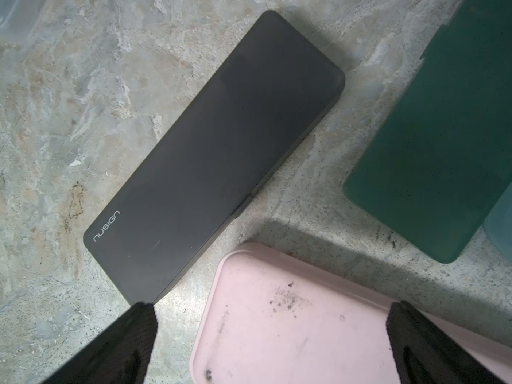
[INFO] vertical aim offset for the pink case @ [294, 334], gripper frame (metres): down: 0.049
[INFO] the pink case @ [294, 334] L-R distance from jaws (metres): right: 0.017
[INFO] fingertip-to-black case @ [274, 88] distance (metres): 0.120
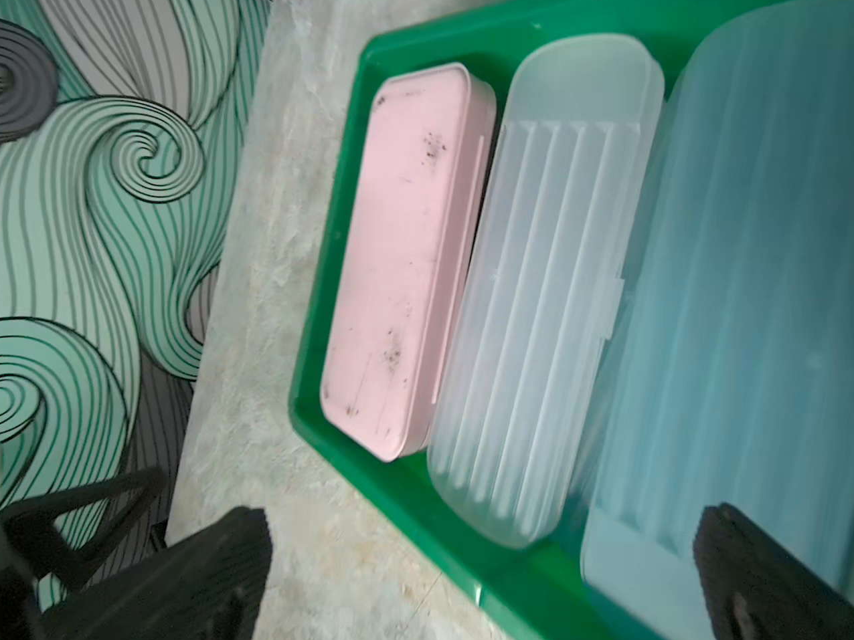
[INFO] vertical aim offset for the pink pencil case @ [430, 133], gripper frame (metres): up: 0.042
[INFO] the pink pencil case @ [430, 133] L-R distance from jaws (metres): left: 0.023
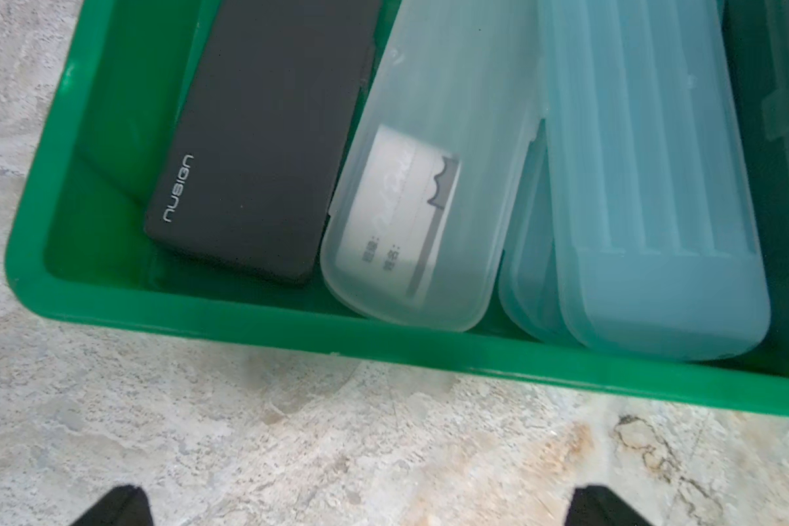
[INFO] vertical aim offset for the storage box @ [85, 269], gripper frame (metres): up: 0.015
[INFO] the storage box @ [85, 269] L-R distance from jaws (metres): left: 0.095
